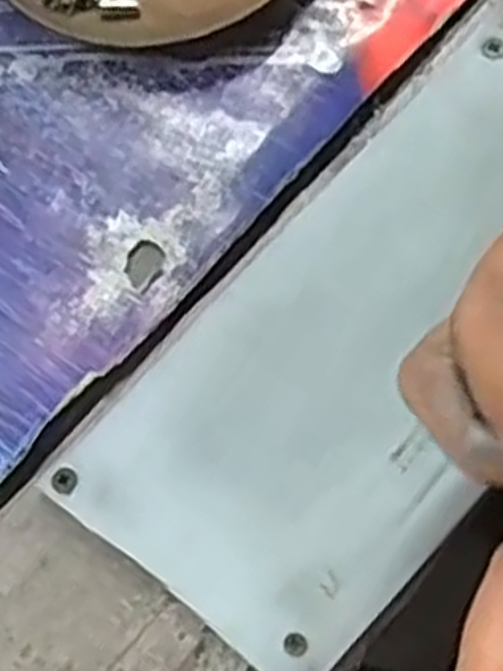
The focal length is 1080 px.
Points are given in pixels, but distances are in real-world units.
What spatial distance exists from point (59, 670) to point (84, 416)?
0.07 meters

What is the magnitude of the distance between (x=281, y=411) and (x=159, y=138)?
0.10m

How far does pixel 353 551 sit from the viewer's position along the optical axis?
0.955 ft

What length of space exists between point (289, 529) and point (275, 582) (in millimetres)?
15

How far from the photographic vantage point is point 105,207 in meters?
0.34

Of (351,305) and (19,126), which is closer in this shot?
(351,305)

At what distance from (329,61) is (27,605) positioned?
0.633 feet

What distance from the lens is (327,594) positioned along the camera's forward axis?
289 mm

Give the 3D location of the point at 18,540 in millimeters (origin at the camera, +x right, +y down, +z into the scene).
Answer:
(-66, 58, 305)

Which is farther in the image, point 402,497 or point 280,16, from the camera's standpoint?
point 280,16

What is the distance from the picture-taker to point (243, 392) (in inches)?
12.04

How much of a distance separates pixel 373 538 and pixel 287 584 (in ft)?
0.09

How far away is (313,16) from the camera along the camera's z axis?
1.175 feet

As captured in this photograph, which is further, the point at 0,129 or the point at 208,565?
the point at 0,129

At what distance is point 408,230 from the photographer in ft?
1.04

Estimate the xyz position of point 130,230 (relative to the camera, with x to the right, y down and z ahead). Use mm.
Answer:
(-37, -32, 334)

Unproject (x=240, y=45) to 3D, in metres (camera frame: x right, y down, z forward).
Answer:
(-0.004, -0.096, 0.356)

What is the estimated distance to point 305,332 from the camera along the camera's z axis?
0.31 metres

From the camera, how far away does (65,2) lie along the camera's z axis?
351 millimetres

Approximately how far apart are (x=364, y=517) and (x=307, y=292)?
0.07 m

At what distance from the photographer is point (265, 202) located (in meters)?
0.33
